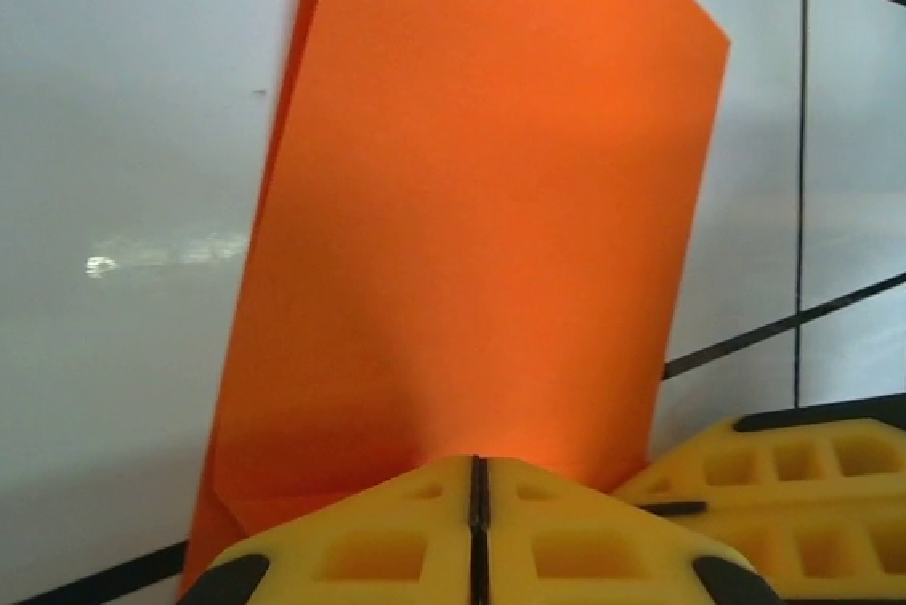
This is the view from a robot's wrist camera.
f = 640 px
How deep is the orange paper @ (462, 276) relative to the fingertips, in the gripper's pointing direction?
24 millimetres.
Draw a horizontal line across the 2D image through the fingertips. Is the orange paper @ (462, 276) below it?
No.
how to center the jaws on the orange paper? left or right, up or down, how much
3 millimetres left; 23 millimetres up.
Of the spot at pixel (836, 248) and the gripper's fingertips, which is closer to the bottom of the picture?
The gripper's fingertips.
